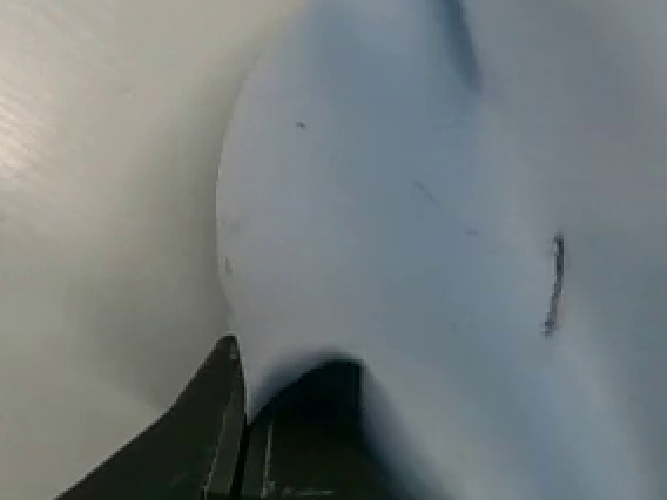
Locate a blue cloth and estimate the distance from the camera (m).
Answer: (621,163), 0.21 m
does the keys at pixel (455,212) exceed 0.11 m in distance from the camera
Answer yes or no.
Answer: I don't see any keys in this image.
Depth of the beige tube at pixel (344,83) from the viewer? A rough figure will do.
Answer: I don't see the beige tube anywhere in the frame.
